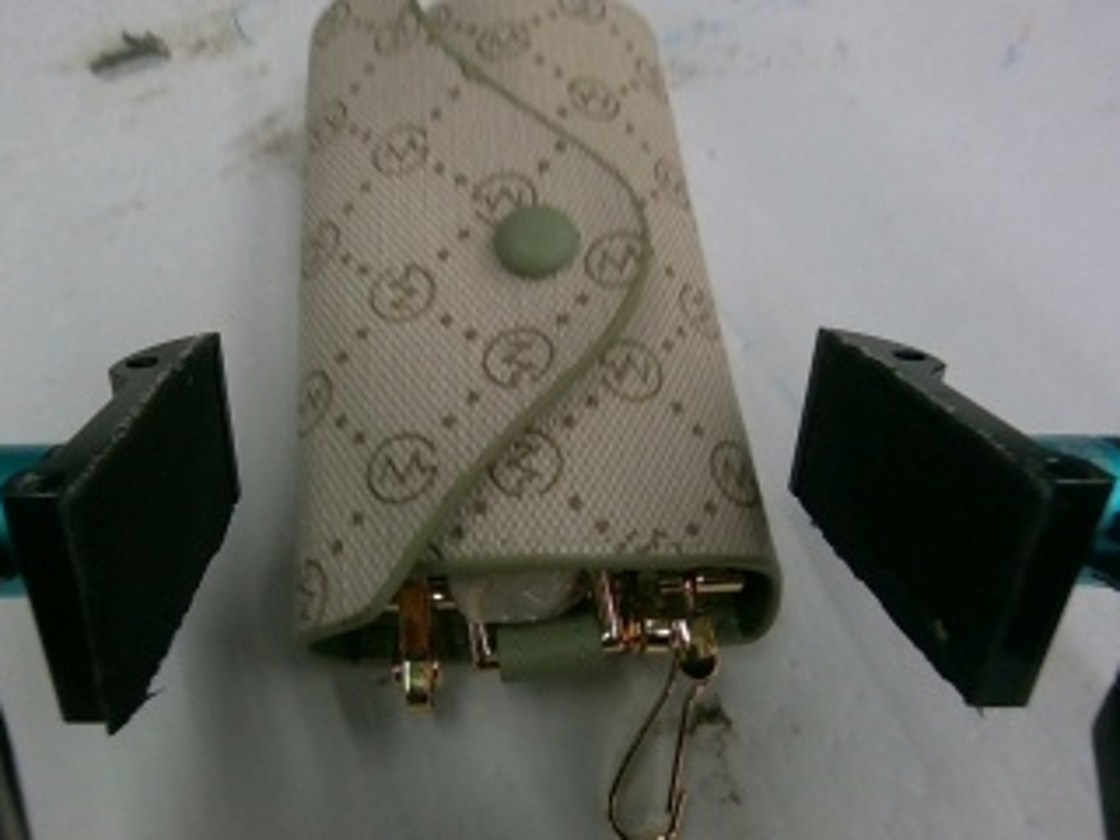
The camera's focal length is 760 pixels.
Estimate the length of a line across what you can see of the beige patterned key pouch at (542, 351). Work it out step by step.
Actual size ≈ 5.5 cm
Edge pixels: (302, 351), (722, 351)
Size in the image = 722 - 302 = 420 px
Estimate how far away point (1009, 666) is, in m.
0.072
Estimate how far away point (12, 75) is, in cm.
16.0
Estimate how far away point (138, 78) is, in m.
0.158
